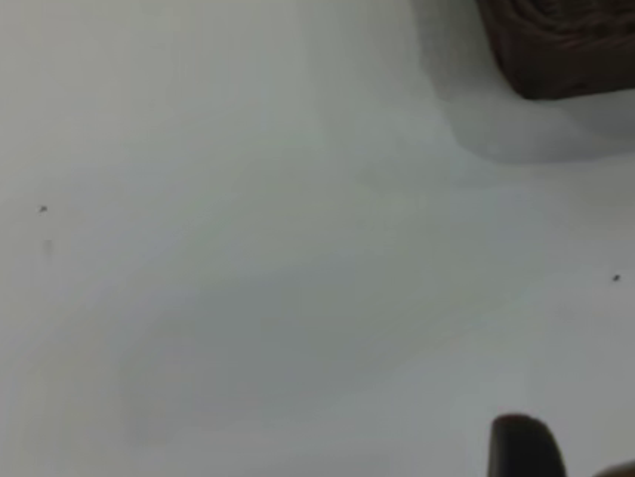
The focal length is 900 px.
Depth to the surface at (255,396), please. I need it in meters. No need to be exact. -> 0.30
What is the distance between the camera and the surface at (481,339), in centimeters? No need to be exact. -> 31
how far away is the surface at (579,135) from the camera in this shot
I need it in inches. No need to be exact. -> 14
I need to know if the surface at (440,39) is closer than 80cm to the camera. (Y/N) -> Y
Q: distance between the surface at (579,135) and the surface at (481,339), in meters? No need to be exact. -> 0.10
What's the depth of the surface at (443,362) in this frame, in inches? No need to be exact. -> 12
